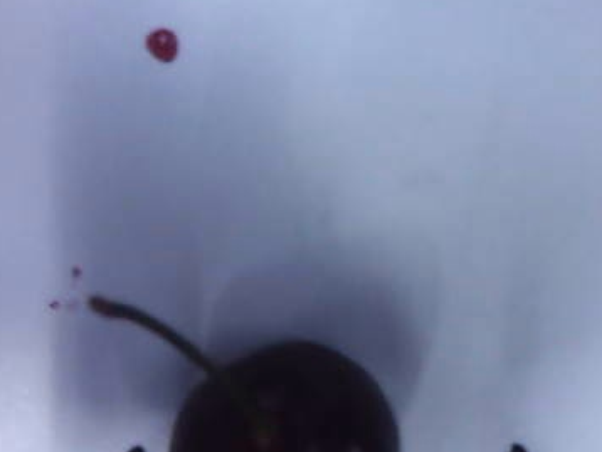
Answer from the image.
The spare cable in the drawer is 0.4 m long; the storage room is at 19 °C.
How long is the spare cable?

0.4 m

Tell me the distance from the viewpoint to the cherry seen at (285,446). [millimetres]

102 millimetres

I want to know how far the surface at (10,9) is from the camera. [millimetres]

108 millimetres

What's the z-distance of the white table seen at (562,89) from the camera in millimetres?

109 millimetres

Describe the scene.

A dark, round cherry with its stem attached sits at the bottom of the view on a pale surface. A red droplet lies near the top left, and a few tiny red specks are near the tip of the stem. Soft shadows fall across the surface.

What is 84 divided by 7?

12

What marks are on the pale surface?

A red droplet and tiny red specks

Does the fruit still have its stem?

Yes, it does.

